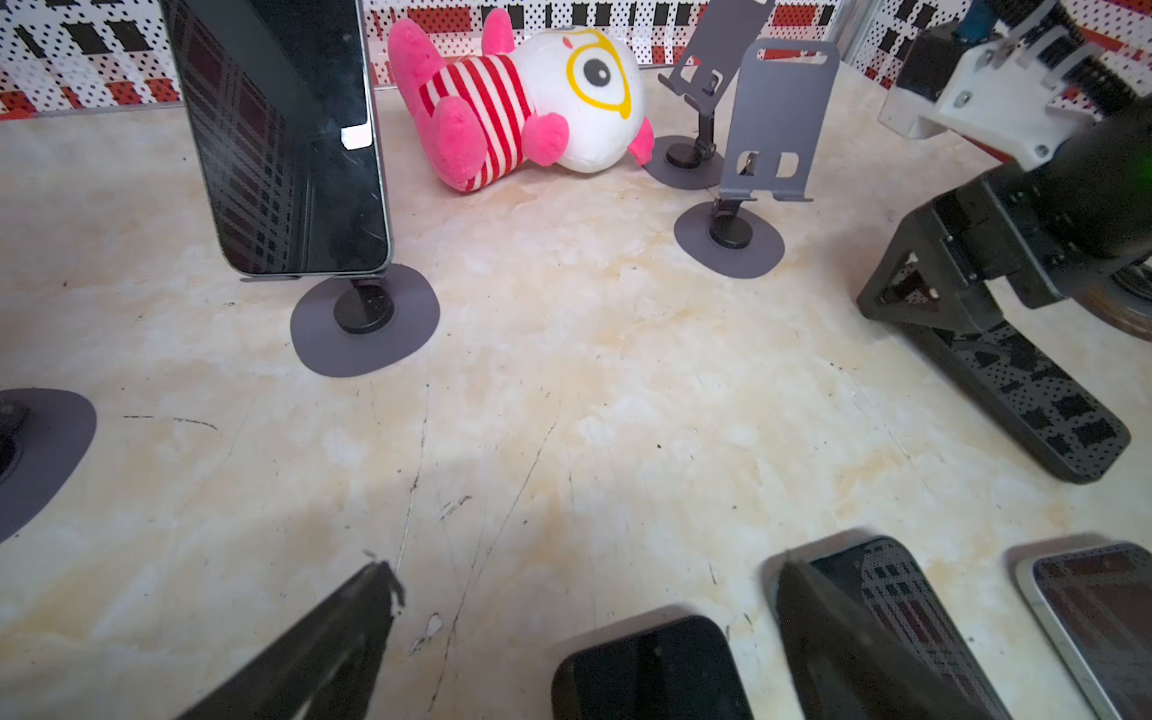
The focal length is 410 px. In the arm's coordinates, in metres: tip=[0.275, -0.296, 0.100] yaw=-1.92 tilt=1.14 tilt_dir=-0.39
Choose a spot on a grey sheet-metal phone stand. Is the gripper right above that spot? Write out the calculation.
Grey sheet-metal phone stand: pixel (734, 243)
Going straight down, the gripper lands at: (563, 639)
Gap right in the picture ~ 0.124 m
Gap up in the picture ~ 0.233 m
Picture right, in the arm's axes = (cos(yaw), sin(yaw)) = (cos(-1.92), sin(-1.92)) = (-0.342, -0.940)
Picture up, in the arm's axes = (-sin(yaw), cos(yaw)) = (0.940, -0.342)
Move = gap right * picture right + gap up * picture up = 0.124 * (-0.342, -0.940) + 0.233 * (0.940, -0.342) = (0.177, -0.196) m
Target = tip + move = (0.275, -0.296) + (0.177, -0.196) = (0.452, -0.492) m
Distance to move = sqrt(0.177**2 + (-0.196)**2) = 0.264 m
Lined up (within 0.02 m)? 0.264 >= 0.02, so no
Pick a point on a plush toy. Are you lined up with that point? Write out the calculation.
Plush toy: pixel (546, 101)
Going straight down, the gripper lands at: (563, 639)
Gap right in the picture ~ -0.022 m
Gap up in the picture ~ 0.306 m
Picture right, in the arm's axes = (cos(yaw), sin(yaw)) = (cos(-1.92), sin(-1.92)) = (-0.342, -0.940)
Picture up, in the arm's axes = (-sin(yaw), cos(yaw)) = (0.940, -0.342)
Move = gap right * picture right + gap up * picture up = -0.022 * (-0.342, -0.940) + 0.306 * (0.940, -0.342) = (0.295, -0.084) m
Target = tip + move = (0.275, -0.296) + (0.295, -0.084) = (0.570, -0.380) m
Distance to move = sqrt(0.295**2 + (-0.084)**2) = 0.307 m
Lined up (within 0.02 m)? 0.307 >= 0.02, so no
